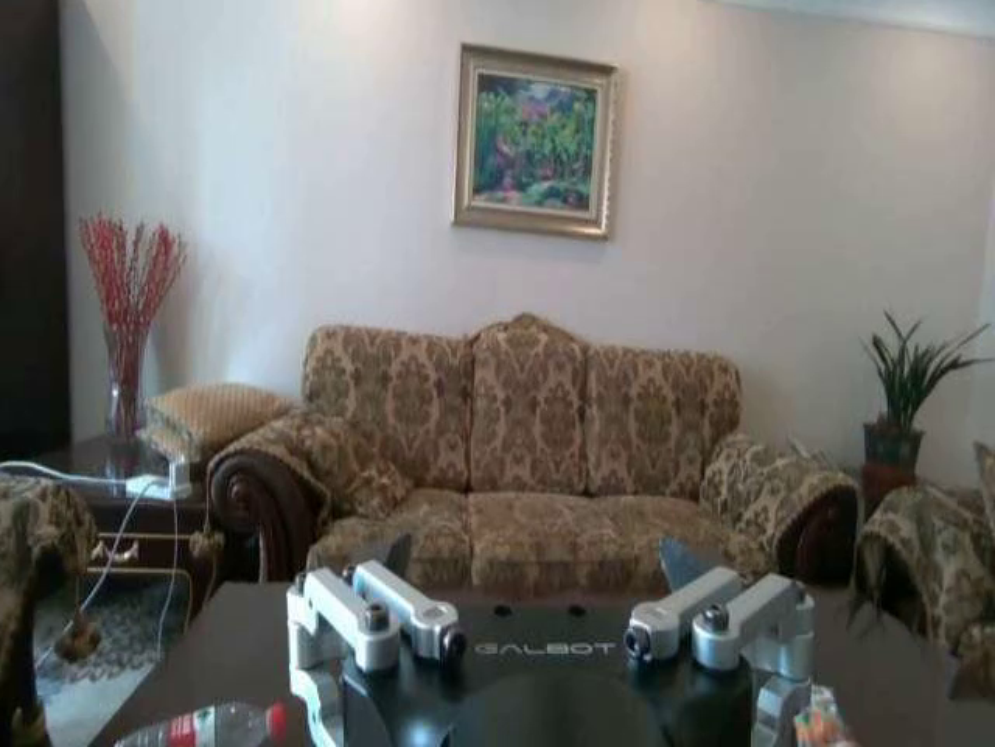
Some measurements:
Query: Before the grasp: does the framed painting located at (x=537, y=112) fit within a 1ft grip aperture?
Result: No
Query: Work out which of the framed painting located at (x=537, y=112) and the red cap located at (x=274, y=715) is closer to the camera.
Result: red cap
